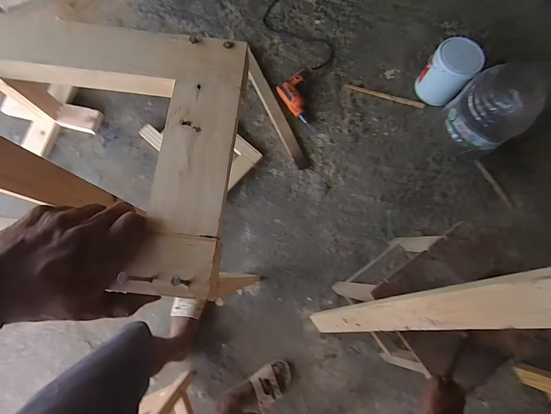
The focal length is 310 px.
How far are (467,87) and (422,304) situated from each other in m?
0.901

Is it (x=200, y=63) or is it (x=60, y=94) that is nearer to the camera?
(x=200, y=63)

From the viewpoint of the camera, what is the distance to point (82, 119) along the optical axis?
129.5 centimetres

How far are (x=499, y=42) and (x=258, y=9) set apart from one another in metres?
1.134

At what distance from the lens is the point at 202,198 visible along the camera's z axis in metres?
0.288

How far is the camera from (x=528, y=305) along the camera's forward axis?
388mm

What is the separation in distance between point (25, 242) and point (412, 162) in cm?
129.2

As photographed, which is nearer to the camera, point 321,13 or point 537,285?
point 537,285

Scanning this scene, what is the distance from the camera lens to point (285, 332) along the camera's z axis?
3.762ft

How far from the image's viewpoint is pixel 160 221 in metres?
0.280

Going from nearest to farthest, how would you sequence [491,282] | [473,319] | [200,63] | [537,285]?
1. [200,63]
2. [537,285]
3. [491,282]
4. [473,319]

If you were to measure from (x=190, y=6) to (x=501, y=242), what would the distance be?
171.7cm

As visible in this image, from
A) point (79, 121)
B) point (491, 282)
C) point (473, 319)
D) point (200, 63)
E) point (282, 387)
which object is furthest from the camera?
point (79, 121)

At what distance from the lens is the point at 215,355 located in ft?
3.635

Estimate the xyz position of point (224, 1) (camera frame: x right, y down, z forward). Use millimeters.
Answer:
(-247, -988, 1516)

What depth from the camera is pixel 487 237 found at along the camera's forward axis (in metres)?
1.180

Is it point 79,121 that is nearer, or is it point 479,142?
point 479,142

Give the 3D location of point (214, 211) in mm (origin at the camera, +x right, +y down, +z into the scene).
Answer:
(-56, 5, 286)

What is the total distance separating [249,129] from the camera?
1.340m

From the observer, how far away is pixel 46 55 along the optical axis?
0.323 metres

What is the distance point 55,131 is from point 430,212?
5.128ft

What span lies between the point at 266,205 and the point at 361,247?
16.08 inches

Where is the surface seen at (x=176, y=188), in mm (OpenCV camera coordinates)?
(-91, -17, 288)
